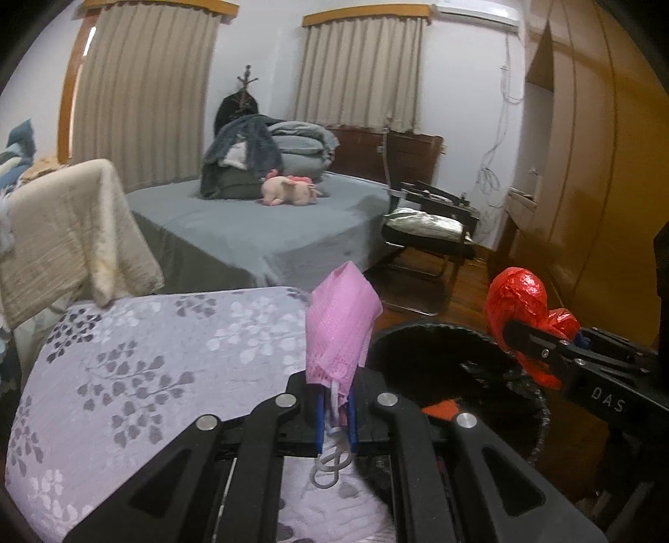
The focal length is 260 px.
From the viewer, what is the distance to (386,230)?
3.977 feet

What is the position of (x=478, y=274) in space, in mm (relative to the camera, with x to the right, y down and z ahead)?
(1231, -87, 1952)

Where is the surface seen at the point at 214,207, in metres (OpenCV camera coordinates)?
(-0.616, -0.399, 1.177)

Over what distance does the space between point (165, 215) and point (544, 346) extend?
140.3cm

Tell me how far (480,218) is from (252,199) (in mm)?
1957

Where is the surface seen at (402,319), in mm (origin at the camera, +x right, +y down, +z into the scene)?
(357, 181, 1306)

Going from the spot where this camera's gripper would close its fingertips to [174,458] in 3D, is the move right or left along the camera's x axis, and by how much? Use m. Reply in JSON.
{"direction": "left", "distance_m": 0.042}

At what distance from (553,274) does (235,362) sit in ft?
2.928

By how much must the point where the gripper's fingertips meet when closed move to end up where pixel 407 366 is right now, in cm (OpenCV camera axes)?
(13.2, 11.3, 30.0)

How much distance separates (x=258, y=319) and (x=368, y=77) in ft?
8.767

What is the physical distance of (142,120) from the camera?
1.472 meters

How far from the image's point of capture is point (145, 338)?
1.129 ft

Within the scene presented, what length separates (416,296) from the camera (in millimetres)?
1487

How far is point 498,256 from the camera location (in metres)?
1.697

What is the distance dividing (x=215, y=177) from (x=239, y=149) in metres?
0.232

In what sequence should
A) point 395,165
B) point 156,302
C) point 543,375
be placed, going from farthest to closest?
point 395,165 → point 156,302 → point 543,375

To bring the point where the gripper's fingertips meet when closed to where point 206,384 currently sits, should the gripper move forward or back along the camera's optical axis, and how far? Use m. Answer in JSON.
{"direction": "forward", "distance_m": 0.173}

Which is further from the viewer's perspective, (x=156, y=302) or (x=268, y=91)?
(x=268, y=91)

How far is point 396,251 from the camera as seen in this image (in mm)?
1918

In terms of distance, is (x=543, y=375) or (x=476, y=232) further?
(x=476, y=232)

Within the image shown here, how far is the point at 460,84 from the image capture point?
1.629 meters

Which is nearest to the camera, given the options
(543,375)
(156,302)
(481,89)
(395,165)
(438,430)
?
(438,430)

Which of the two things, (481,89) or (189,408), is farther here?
(481,89)

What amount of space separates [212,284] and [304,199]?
0.693m

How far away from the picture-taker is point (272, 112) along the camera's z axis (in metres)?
2.666

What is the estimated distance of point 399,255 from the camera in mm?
2005

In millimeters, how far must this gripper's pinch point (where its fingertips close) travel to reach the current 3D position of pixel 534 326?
134
